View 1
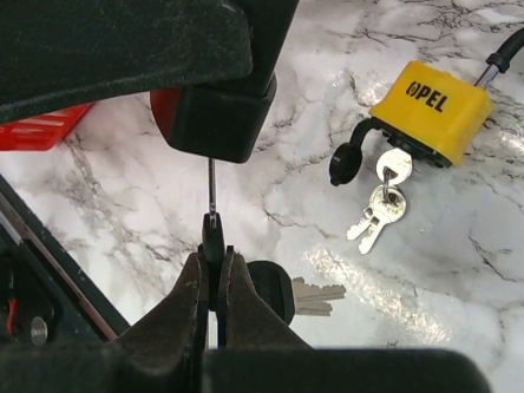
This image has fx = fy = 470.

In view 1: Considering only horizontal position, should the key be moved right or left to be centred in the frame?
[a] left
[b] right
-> a
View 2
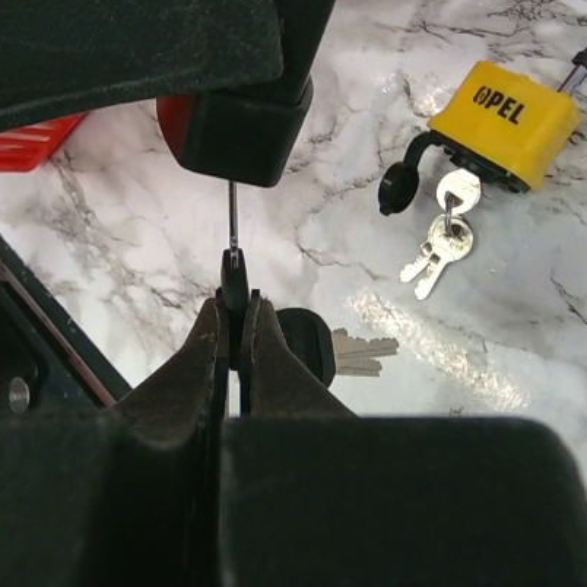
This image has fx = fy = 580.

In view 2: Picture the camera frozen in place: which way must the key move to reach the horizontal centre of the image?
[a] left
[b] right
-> a
